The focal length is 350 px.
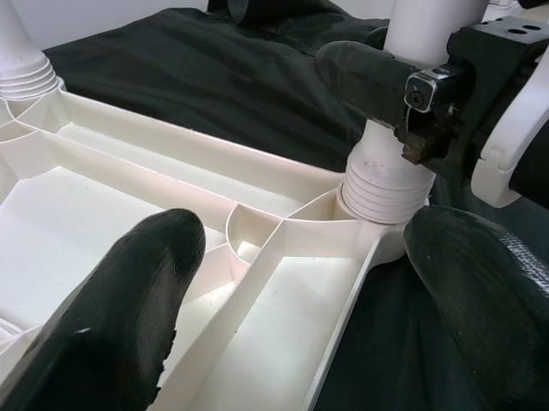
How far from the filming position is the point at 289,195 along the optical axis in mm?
270

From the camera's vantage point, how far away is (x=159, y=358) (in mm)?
72

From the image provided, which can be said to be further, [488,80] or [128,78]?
[128,78]

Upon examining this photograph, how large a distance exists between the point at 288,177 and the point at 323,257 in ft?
0.226

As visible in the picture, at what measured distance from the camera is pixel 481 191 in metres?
0.129

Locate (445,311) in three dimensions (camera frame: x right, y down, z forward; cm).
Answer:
(4.1, 2.6, 8.4)

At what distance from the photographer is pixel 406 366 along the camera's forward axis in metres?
0.176

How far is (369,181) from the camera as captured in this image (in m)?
0.195

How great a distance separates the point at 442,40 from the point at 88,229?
0.238m

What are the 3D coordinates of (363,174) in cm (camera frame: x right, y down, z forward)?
(4.9, -1.7, 19.7)

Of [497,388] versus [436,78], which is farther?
[436,78]

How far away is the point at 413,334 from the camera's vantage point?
18.7 centimetres

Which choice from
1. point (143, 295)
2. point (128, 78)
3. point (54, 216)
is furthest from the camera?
point (128, 78)

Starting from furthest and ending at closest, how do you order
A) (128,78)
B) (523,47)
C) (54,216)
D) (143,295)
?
(128,78), (54,216), (523,47), (143,295)

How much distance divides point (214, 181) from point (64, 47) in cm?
34.7

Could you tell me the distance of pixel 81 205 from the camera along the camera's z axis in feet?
0.852

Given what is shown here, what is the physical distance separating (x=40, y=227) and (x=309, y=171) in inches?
7.65

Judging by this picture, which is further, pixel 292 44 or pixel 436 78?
pixel 292 44

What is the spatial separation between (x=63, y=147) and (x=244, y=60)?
0.230 m

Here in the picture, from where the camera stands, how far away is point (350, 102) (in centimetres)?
16.5

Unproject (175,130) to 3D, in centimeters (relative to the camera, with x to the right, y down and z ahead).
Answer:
(-8.3, -6.1, 28.6)

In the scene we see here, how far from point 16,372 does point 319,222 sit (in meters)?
0.169

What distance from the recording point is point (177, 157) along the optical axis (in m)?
0.305
